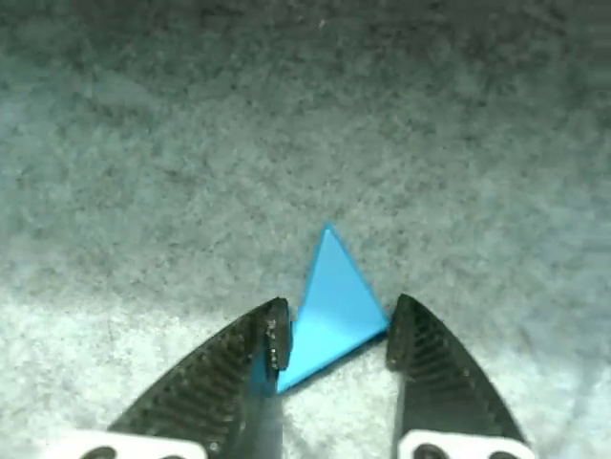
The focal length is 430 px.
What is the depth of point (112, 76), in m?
0.14
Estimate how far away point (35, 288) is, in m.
0.13
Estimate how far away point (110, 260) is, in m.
0.13
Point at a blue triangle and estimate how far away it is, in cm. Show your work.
Position in the image: (340, 316)
Opposite edges: (300, 307), (380, 332)
Apparent size = sqrt((380 - 300)^2 + (332 - 307)^2) = 84 px
True size ≈ 2.2 cm
Distance from the camera = focal length * true size / apparent size = 430 * 2.2 / 84 = 11.3 cm
